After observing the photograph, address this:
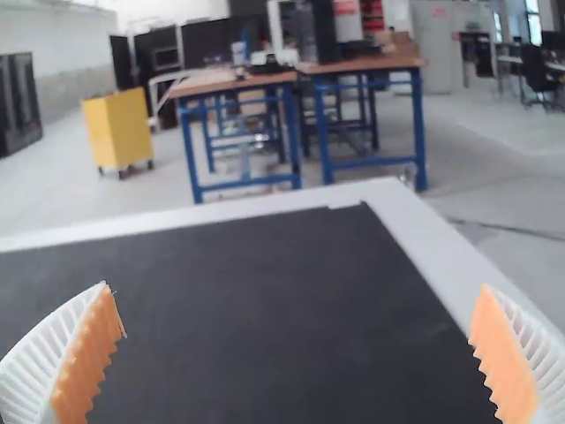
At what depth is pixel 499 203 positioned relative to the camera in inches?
120.32

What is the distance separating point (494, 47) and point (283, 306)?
7.969 m

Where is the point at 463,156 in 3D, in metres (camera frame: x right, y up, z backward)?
(1.599, 0.605, -4.195)

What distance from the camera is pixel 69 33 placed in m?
6.674

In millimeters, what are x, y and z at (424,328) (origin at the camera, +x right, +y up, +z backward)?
(164, -128, -560)

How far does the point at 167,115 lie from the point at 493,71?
17.430 feet

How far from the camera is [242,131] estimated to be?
468.9 centimetres

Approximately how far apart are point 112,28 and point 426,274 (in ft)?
26.695

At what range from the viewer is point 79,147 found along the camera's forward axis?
6.278 metres

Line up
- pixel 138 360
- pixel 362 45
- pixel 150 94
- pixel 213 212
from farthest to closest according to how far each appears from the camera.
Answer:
pixel 150 94, pixel 362 45, pixel 213 212, pixel 138 360

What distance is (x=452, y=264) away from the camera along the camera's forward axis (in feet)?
2.327

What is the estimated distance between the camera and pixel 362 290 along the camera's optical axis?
26.41 inches

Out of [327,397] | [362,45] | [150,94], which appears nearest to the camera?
[327,397]

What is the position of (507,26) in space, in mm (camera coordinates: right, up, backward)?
(3729, 3348, -6871)

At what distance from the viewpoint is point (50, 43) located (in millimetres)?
6432

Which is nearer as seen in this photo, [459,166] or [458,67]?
[459,166]

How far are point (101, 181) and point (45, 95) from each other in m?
3.244

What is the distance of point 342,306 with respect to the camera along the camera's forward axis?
637 mm

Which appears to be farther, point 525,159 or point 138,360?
point 525,159

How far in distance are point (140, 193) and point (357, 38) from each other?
2233 millimetres

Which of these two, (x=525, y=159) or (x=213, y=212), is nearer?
(x=213, y=212)

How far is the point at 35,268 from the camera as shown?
0.880 metres

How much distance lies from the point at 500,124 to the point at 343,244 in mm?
5293
